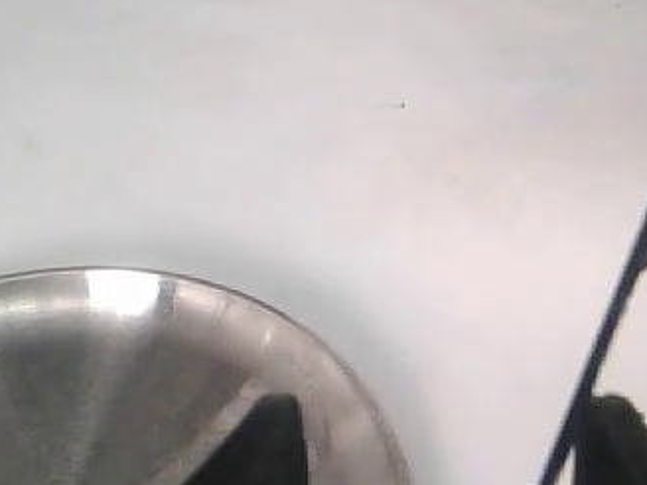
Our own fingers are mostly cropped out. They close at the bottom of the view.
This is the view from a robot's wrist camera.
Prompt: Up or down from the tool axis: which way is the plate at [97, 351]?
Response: Down.

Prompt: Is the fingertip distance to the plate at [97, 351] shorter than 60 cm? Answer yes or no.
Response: Yes.

